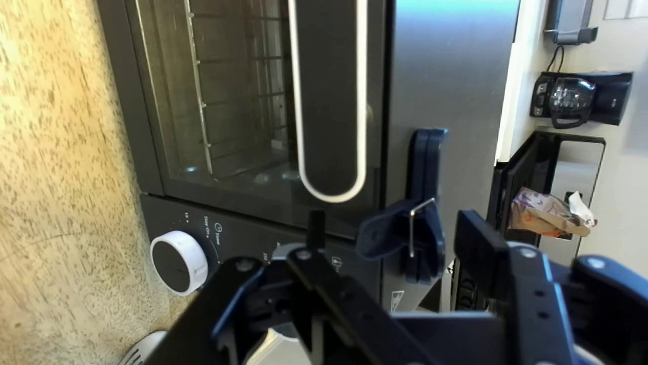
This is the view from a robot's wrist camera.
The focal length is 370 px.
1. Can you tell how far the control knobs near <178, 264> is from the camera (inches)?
9.1 inches
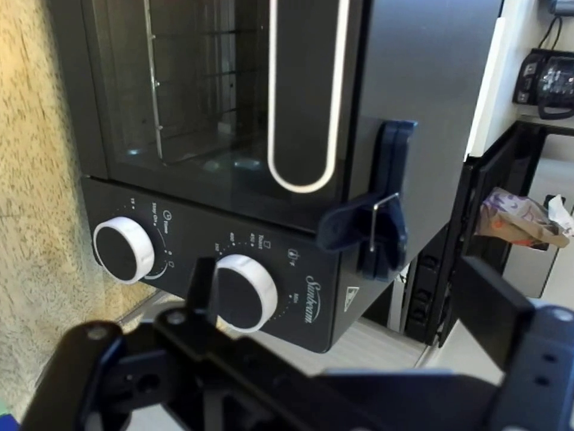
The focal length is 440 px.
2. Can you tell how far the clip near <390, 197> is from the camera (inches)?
8.0 inches
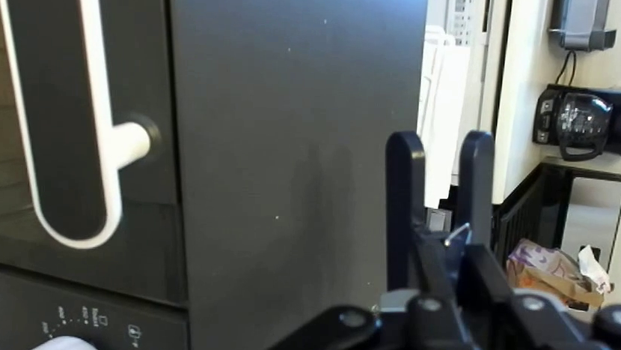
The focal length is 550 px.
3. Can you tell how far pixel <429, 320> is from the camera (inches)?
4.5 inches
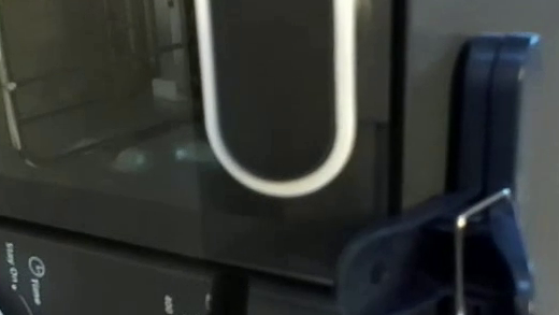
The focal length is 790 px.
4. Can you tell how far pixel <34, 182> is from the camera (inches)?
8.4 inches
